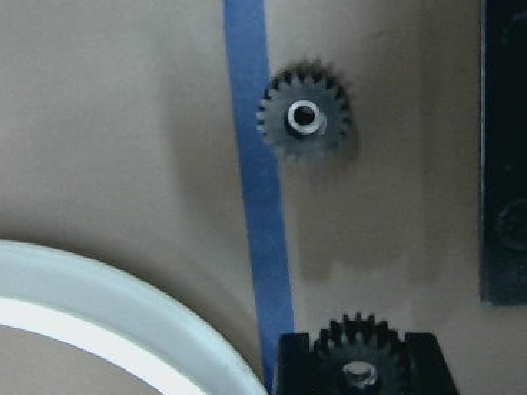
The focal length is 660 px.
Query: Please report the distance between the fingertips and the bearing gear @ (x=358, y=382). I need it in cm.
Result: 1.6
